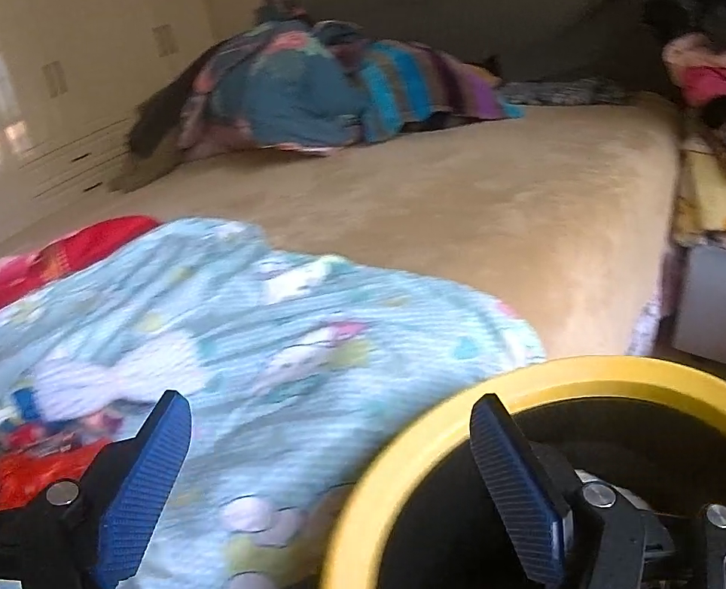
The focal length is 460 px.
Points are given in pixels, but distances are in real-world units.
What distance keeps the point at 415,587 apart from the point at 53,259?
32.29 inches

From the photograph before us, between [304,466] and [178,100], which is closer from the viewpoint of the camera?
[304,466]

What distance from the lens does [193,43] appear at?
269.5cm

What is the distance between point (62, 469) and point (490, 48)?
1623 mm

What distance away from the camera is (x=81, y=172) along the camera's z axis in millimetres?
2415

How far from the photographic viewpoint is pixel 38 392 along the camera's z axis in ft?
0.948

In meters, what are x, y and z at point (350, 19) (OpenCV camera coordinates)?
(-0.037, -1.194, 1.759)

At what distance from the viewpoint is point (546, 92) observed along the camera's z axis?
1.169m

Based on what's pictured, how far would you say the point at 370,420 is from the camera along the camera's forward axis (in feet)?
0.993

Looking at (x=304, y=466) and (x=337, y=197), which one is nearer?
(x=304, y=466)

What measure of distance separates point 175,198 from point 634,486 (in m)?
1.220

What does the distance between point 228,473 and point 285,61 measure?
1046 millimetres

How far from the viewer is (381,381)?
33.4 centimetres

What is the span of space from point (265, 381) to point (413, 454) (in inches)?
6.39

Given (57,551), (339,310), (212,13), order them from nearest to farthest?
(57,551)
(339,310)
(212,13)

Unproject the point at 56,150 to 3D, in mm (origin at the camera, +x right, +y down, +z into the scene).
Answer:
(-1845, -871, 2258)

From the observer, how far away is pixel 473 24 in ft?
4.551

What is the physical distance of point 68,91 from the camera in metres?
2.205

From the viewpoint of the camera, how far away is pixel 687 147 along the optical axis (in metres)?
0.727

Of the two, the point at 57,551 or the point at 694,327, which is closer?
the point at 57,551

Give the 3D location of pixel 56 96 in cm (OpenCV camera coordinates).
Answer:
(-184.0, -119.9, 215.5)

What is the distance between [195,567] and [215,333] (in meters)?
0.242

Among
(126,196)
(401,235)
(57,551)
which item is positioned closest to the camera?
(57,551)
